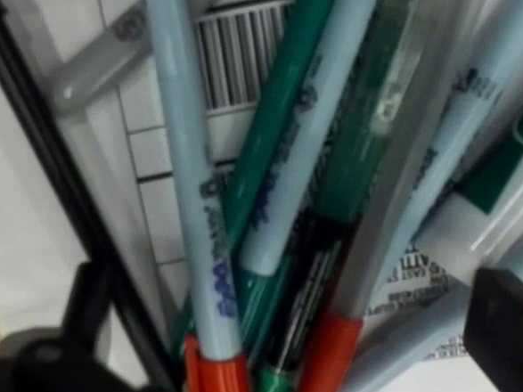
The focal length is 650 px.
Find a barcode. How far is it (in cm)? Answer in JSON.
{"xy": [239, 31], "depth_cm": 15.6}
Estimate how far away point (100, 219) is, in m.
0.163
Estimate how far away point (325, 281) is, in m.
0.165
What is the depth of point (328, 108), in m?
0.153
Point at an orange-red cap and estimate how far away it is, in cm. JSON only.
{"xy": [334, 338], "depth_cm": 16.3}
